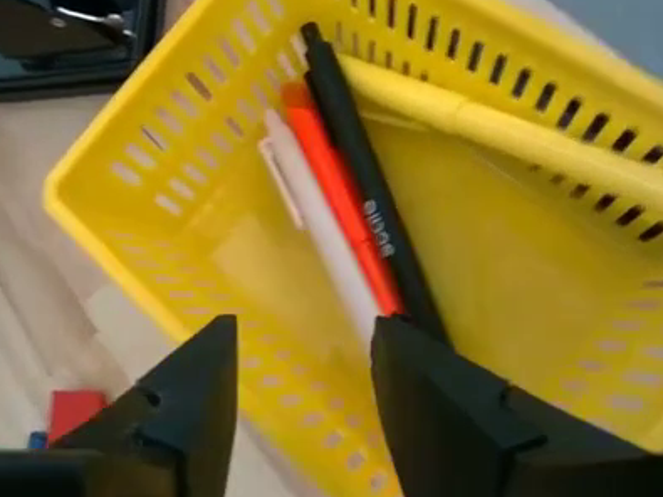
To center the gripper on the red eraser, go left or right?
left
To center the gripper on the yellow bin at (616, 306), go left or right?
right
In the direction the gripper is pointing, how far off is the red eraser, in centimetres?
6.8
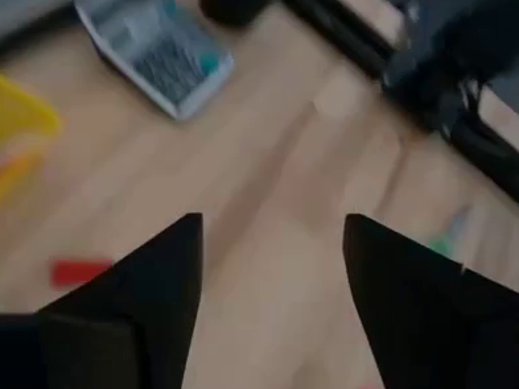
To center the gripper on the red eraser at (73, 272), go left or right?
left
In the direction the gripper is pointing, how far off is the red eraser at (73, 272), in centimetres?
18.9
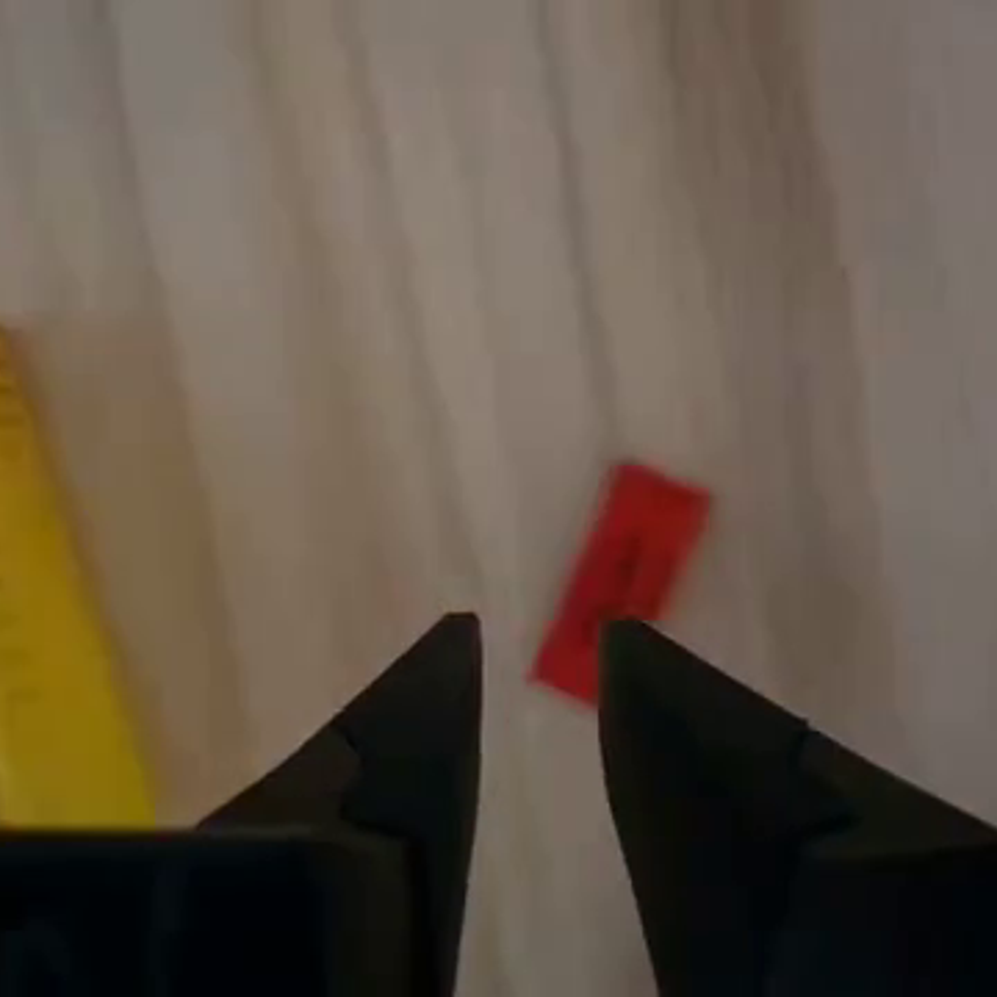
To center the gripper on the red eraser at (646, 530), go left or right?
right
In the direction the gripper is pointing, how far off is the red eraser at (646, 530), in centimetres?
7.6
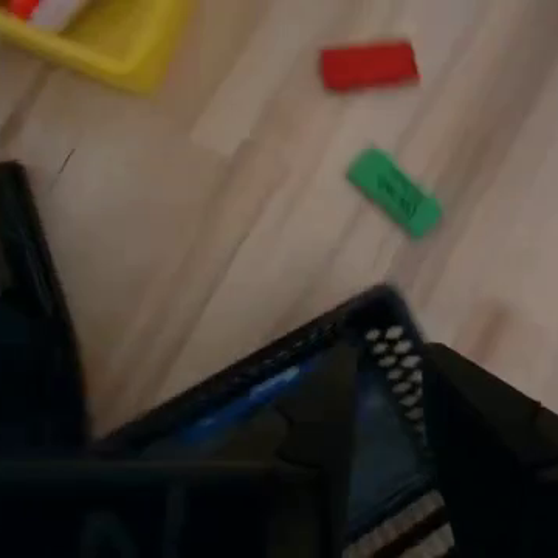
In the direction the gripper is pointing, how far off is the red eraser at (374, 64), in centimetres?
17.4
